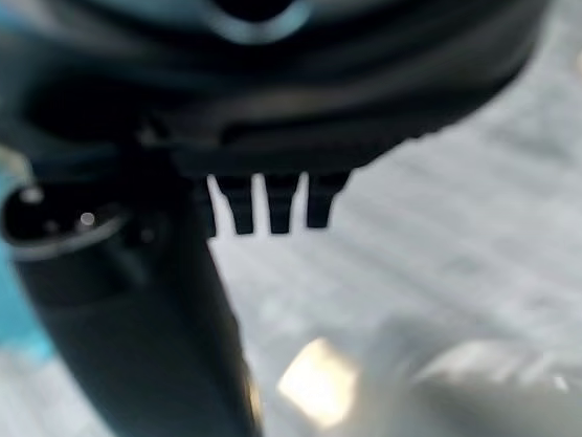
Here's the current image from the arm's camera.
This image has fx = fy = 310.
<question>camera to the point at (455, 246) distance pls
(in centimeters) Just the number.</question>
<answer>63.1</answer>
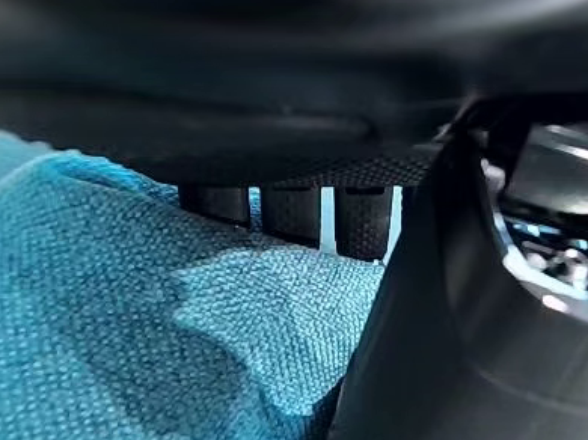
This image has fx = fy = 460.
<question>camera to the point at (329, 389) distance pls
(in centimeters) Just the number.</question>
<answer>9.5</answer>
